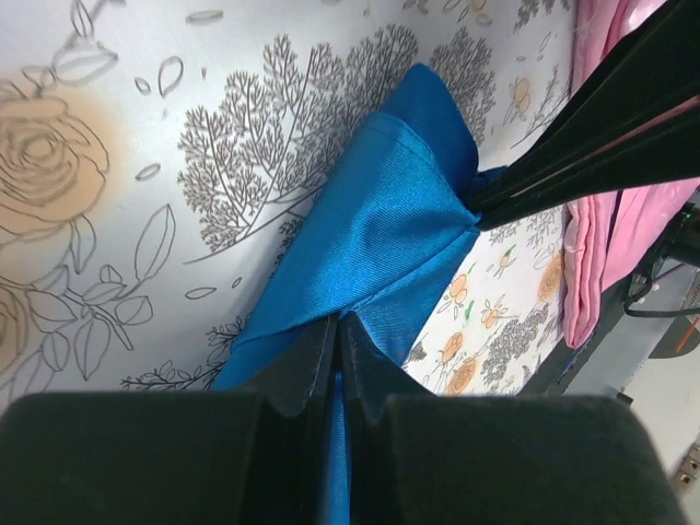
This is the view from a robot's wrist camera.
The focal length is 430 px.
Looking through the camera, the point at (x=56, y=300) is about 9.8 cm away.
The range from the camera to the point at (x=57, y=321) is 10.0 cm.
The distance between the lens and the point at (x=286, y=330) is 12.6 cm.
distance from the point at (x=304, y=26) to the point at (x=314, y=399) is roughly 9.3 cm
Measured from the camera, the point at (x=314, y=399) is 7.2 cm away.
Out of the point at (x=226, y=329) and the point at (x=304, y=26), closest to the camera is the point at (x=304, y=26).
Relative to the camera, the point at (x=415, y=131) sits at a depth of 13.0 cm.
